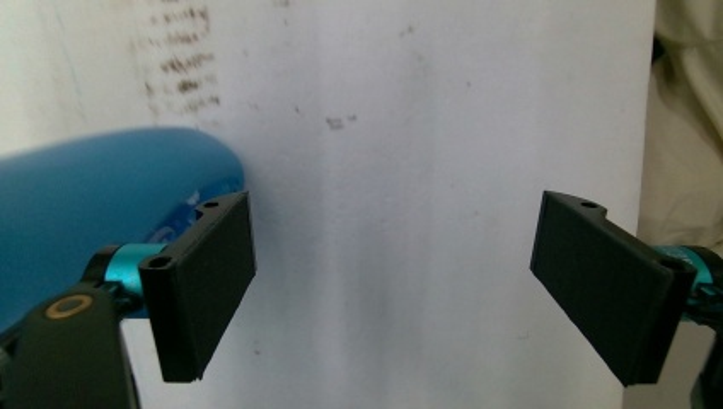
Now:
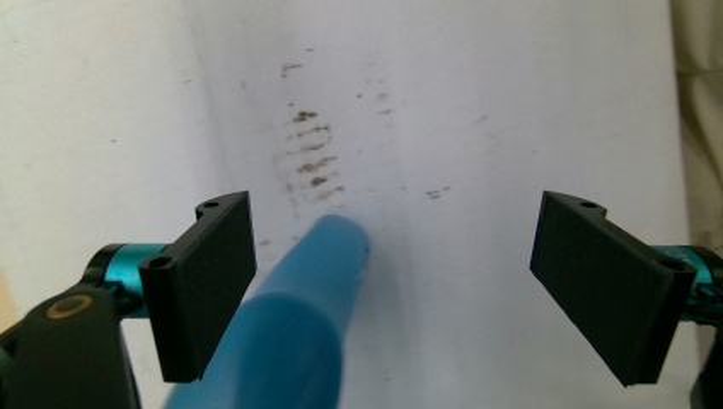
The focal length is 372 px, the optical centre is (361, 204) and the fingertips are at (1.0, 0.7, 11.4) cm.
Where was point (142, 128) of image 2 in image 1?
out of view
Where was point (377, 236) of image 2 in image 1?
[258, 169]
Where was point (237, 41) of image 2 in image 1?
out of view
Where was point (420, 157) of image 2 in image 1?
[322, 71]
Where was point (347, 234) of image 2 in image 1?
[219, 161]
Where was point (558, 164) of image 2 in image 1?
[498, 106]
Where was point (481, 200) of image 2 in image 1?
[395, 139]
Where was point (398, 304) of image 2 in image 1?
[278, 259]
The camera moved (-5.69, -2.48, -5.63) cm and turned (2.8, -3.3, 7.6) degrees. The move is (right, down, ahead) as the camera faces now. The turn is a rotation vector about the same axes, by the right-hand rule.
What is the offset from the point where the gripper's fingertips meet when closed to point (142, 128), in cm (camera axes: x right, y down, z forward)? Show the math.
Same point in image 1: out of view, so can't triangulate
Depth by eye ≈ 26.0 cm
Right of the camera ≈ -15.5 cm
Down from the camera ≈ -5.4 cm
Offset = (right, down, depth) - fingertips = (-15.5, -5.4, 26.0) - (1.0, 0.7, 11.4) = (-16.5, -6.1, 14.6) cm
If I closed now, would that point be between the fingertips? no
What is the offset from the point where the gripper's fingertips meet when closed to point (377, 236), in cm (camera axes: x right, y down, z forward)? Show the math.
Same point in image 1: (258, 169)
Lens distortion: small
Corrected for the turn = (258, 169) rotated by (-2.8, 3.3, -7.6) degrees = (278, 200)
Shift in x = 278 - 377 = -99 px
Pixels from centre = 278 - 361 = -83 px
Depth = (focal length · move right - pixels from centre · move ahead) / shift = (372 · (-5.69) - (-83) · (-5.63)) / (-99) = (-2116.68 - 467.29) / (-99) = -2583.97 / (-99) = 26.1 cm
Right of the camera = (x - centre x) · depth / focal length = (377 - 361) · 26.1 / 372 = 1.1 cm
Down from the camera = (y - centre y) · depth / focal length = (236 - 204) · 26.1 / 372 = 2.2 cm
Offset = (right, down, depth) - fingertips = (1.1, 2.2, 26.1) - (1.0, 0.7, 11.4) = (0.1, 1.5, 14.7) cm
If I closed now, would that point be between the fingertips? no
